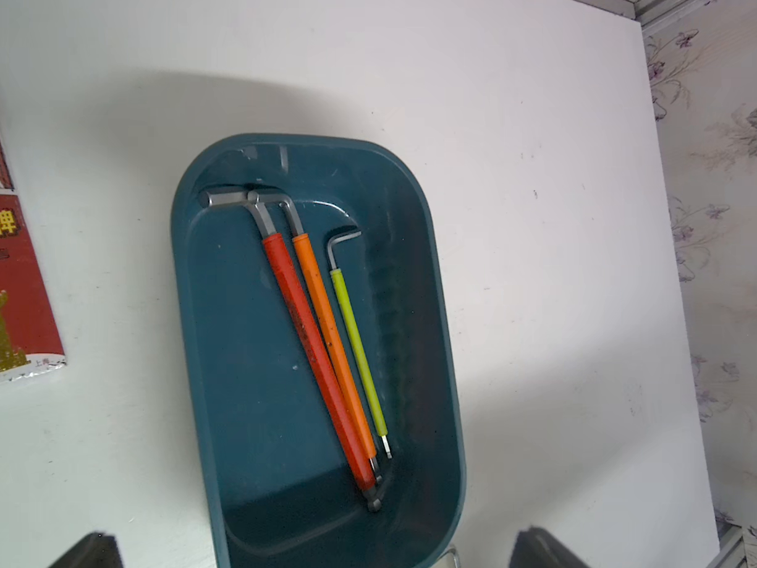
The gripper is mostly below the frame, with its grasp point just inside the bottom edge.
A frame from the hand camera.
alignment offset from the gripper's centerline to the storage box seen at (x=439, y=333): right by 81 millimeters, down by 48 millimeters
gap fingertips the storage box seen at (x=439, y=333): 203 millimeters
